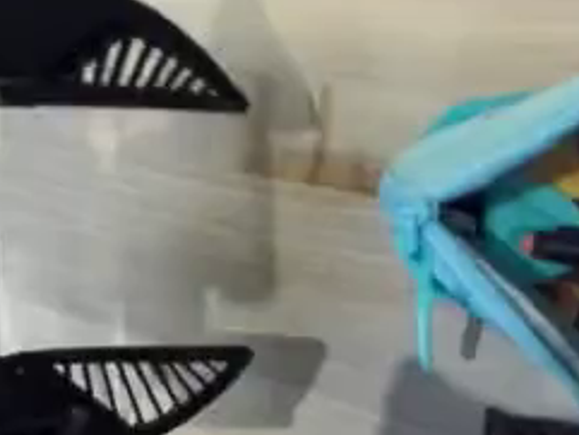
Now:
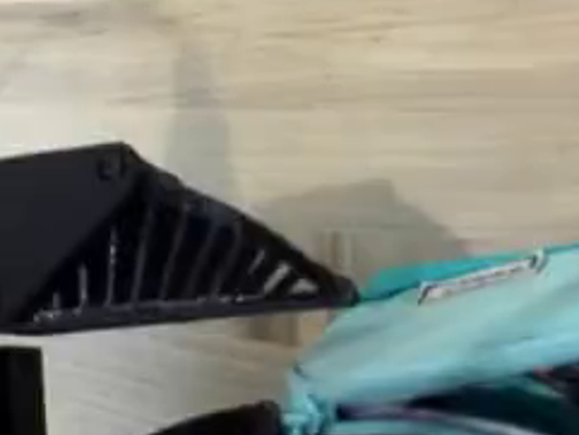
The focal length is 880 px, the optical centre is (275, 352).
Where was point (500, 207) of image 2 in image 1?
[462, 66]
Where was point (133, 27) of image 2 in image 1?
out of view
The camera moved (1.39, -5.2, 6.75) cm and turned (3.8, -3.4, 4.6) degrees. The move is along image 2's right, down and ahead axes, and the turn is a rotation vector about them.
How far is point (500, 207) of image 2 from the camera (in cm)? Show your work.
In image 1: (462, 66)
Lens distortion: small
With the camera's turn undone = (462, 66) rotated by (-3.8, 3.4, -4.6) degrees = (492, 110)
Parallax in y = 110 - 207 = -97 px
Pixels from centre = 110 - 352 = -242 px
Depth = (focal length * move down - pixels from centre * move ahead) / parallax = (880 * (-5.2) - (-242) * 6.75) / (-97) = (-4576 - (-1633.5)) / (-97) = -2942.5 / (-97) = 30.3 cm
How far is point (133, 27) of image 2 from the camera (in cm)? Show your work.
In image 1: out of view, so can't triangulate
Depth ≈ 38.2 cm
